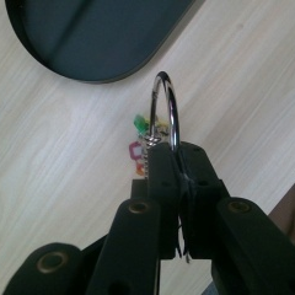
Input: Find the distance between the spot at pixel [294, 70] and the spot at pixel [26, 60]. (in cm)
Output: 28
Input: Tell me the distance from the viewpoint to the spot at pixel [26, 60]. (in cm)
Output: 27
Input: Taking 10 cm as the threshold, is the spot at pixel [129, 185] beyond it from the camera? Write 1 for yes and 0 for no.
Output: 1
